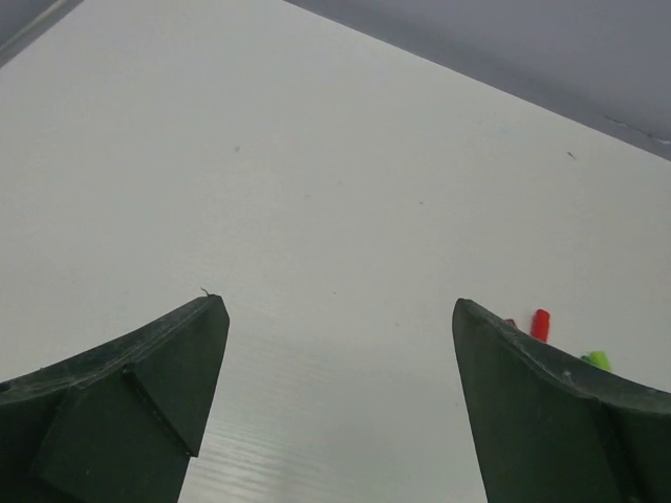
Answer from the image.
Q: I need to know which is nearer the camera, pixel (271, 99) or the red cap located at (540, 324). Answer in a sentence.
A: It's the red cap located at (540, 324).
